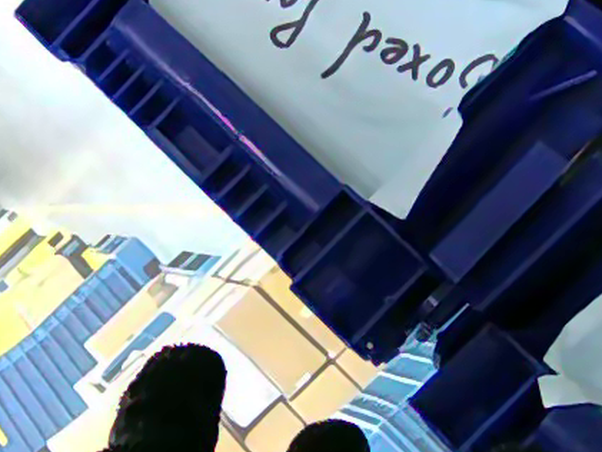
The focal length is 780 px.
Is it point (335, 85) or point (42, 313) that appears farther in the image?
point (42, 313)

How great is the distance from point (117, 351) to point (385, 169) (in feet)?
1.21

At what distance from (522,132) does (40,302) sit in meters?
0.49

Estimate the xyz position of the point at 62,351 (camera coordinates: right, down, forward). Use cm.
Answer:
(-19.0, 9.9, 60.5)

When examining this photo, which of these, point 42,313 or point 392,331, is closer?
point 392,331

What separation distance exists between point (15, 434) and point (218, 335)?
0.18 m

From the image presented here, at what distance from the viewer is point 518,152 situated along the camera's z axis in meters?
0.27

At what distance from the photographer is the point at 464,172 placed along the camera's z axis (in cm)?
26.8

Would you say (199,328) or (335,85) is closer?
(335,85)

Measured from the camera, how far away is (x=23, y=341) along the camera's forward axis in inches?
24.85

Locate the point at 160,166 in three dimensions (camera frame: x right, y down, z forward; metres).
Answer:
(-0.123, -0.051, 0.675)

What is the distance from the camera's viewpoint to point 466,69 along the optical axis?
0.916 ft

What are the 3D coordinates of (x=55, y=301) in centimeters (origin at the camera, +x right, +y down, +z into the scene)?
(-20.8, 6.3, 64.3)

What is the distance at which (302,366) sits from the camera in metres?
0.56

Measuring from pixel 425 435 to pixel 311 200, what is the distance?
0.965 feet

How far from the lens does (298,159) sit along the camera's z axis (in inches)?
10.82

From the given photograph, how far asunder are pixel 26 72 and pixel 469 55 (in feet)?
1.92

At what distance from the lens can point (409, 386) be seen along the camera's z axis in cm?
53.0

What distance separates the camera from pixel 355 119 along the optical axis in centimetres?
28.9

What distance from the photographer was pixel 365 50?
29.4 centimetres

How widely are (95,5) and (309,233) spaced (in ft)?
0.39
